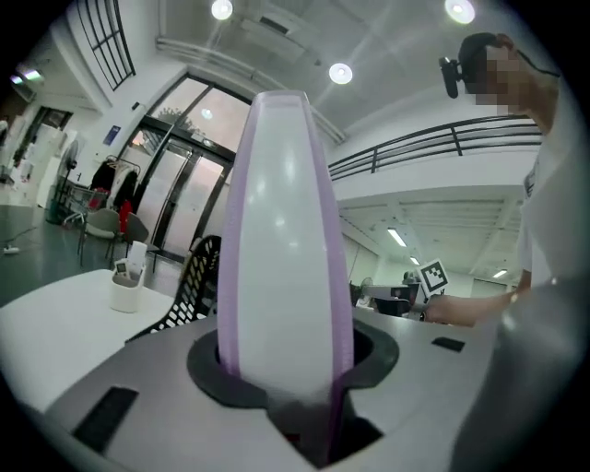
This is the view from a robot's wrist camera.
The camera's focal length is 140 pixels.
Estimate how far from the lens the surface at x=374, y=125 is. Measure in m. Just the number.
2.70
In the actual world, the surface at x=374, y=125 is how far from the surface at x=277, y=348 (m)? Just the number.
4.50
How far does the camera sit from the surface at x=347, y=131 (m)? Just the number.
3.45
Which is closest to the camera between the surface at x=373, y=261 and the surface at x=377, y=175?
surface at x=377, y=175
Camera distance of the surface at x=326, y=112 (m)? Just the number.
3.17
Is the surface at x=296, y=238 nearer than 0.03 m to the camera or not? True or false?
False
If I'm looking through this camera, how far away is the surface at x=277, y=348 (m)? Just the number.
0.06
